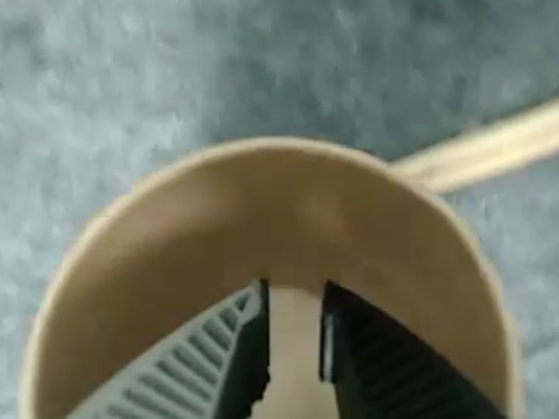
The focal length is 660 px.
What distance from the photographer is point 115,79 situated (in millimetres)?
158

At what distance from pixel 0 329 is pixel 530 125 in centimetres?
15.9

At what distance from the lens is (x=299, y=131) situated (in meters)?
0.168

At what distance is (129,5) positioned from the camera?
14.9 cm

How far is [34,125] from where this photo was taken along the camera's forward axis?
16.3 centimetres

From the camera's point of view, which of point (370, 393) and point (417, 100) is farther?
point (417, 100)

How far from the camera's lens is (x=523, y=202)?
0.185 metres

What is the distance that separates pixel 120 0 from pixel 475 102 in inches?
3.58

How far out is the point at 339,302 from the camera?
0.393 ft

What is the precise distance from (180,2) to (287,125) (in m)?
0.040

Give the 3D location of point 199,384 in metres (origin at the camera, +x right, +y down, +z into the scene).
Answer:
(-0.012, 0.026, 0.099)

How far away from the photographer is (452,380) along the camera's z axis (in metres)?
0.098

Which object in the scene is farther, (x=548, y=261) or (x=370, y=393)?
(x=548, y=261)

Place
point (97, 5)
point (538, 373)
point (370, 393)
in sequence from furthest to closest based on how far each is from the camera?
point (538, 373)
point (97, 5)
point (370, 393)

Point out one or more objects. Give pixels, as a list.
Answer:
- loose paper cup (168, 239)

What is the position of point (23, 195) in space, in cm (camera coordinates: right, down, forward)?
(-6.5, -0.4, 17.4)

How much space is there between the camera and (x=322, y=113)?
16.7 centimetres

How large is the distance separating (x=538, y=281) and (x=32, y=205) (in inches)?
5.88
